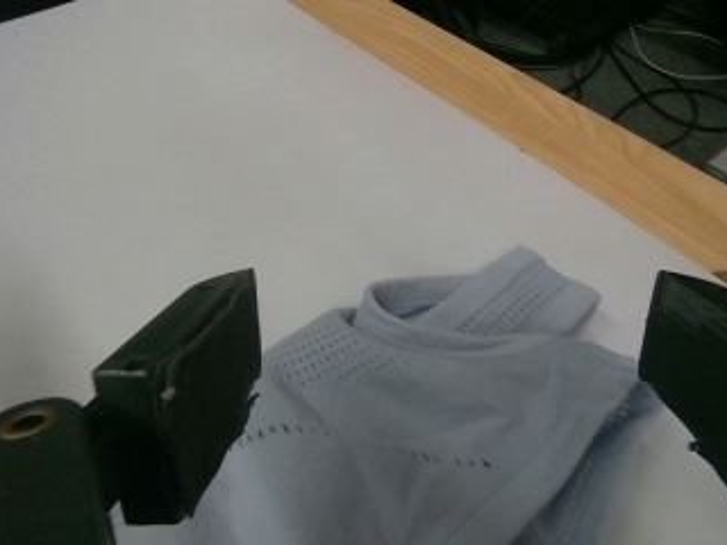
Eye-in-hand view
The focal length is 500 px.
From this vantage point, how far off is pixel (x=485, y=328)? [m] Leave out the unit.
0.22
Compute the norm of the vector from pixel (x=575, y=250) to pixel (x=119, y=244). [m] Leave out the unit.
0.25
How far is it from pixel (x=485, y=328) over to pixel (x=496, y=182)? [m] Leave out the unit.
0.12
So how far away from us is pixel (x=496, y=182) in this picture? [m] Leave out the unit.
0.30
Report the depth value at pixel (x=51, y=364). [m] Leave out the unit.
0.24
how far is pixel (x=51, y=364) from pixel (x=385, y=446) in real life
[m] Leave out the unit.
0.16
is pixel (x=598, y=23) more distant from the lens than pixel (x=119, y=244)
yes
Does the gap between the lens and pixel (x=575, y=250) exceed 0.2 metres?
yes
